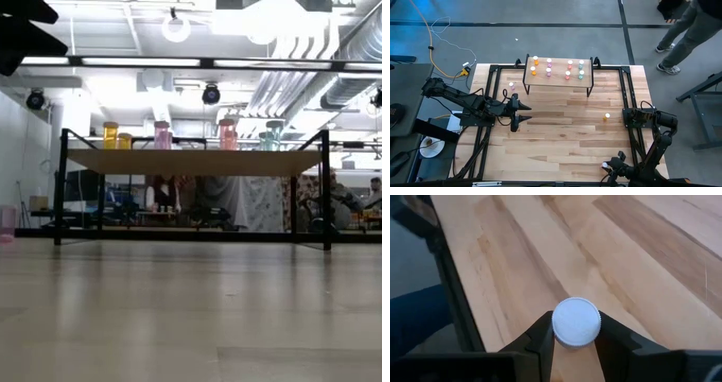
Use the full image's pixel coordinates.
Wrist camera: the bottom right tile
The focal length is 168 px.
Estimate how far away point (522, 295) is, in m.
0.175
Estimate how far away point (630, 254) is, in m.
0.170
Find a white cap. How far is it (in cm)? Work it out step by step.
Location: (576, 322)
Edges: (576, 297), (576, 348)
Apparent size = 348 - 297 = 51 px
True size ≈ 2.6 cm
Distance = focal length · true size / apparent size = 168 · 2.6 / 51 = 8.6 cm
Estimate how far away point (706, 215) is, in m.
0.170
